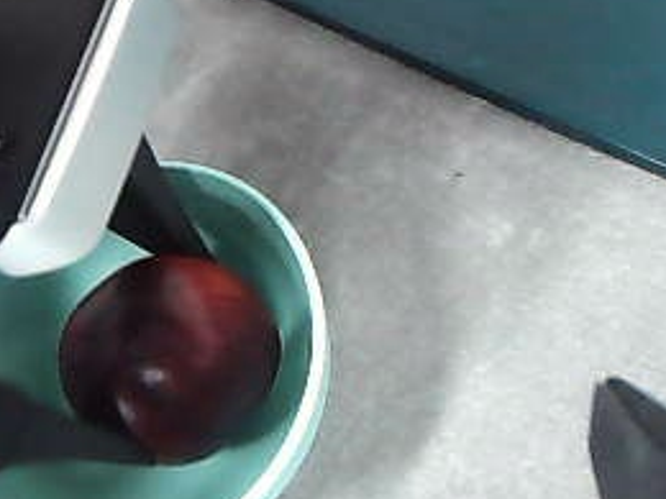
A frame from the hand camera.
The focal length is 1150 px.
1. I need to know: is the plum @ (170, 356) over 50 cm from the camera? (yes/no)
No.
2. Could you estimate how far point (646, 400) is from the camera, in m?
Approximately 0.118 m.
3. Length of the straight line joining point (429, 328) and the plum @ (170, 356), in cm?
Approximately 10.1 cm.
